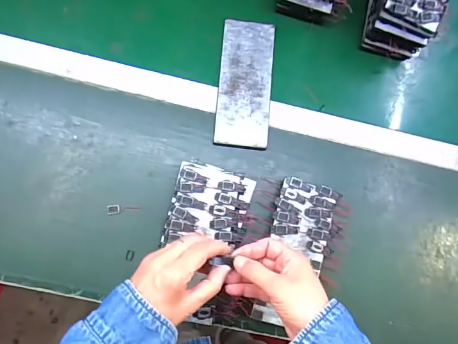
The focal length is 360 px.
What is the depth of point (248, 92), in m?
0.557
